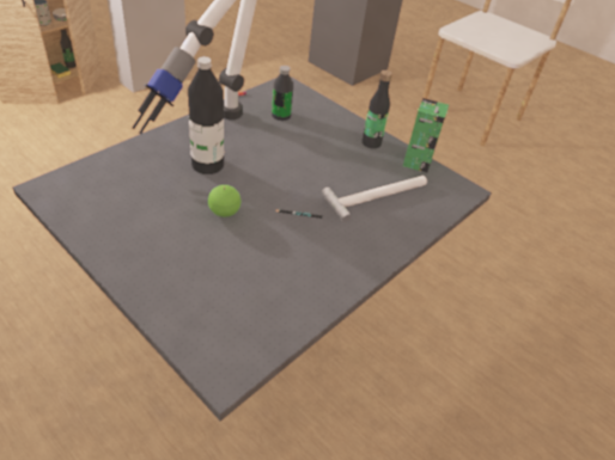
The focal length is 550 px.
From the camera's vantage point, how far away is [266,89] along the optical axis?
180.7cm

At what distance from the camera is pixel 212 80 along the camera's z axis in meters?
1.30

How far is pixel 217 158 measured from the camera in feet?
4.72

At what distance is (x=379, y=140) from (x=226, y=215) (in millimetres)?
545

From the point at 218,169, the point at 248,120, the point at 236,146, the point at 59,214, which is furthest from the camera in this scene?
the point at 248,120

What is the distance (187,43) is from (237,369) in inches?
34.04

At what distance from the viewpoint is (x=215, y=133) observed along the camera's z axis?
138.2 cm

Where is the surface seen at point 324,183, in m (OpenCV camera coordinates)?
(0.047, -0.127, 1.485)

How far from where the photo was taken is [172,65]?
140.6cm

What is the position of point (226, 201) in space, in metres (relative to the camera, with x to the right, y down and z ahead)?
(-0.193, -0.069, 1.303)

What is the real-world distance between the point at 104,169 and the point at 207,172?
0.27 m

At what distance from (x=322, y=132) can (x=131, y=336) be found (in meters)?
0.91

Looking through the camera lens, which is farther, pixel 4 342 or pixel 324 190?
pixel 4 342

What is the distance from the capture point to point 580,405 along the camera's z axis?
5.847 ft

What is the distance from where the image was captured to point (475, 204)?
1.48 metres

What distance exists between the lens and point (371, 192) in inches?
56.55

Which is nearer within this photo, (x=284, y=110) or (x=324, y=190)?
(x=324, y=190)

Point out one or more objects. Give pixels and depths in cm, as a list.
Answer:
- bottle (377, 112): 153.6 cm
- box (425, 134): 148.3 cm
